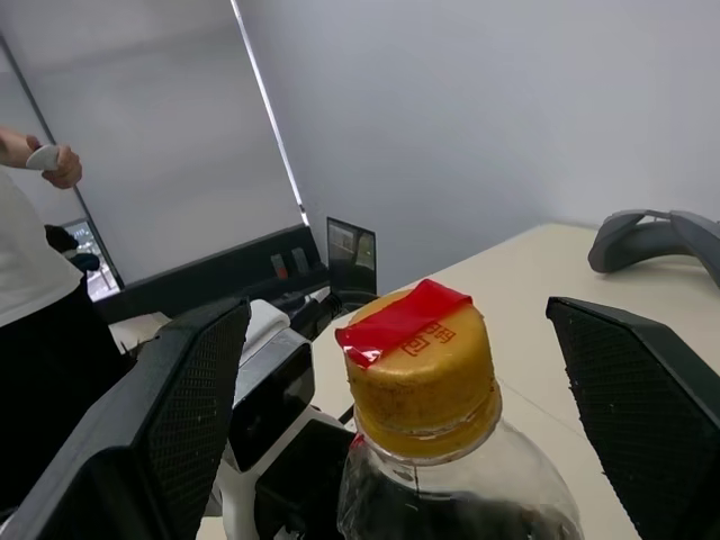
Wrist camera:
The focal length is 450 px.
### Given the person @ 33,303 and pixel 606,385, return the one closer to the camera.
Pixel 606,385.

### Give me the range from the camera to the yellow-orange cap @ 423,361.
About 7.8cm.

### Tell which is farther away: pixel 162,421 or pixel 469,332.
Pixel 469,332.

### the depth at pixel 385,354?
About 8.1cm.

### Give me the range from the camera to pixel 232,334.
About 8.8cm.

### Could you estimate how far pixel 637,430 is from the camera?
About 7.3cm.

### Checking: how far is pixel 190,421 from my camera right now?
About 6.9cm.

